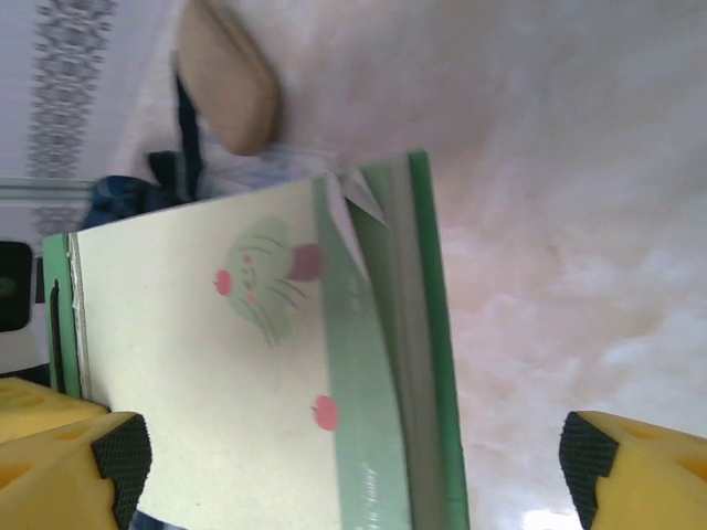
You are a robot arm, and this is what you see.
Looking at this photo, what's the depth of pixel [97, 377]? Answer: Its depth is about 14.4 centimeters.
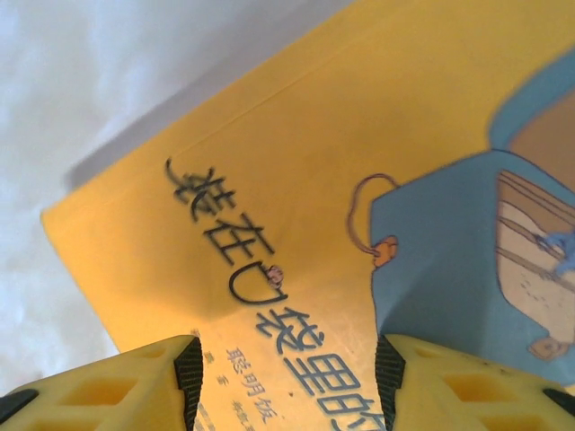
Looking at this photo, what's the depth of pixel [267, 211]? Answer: Its depth is about 9.3 centimeters.
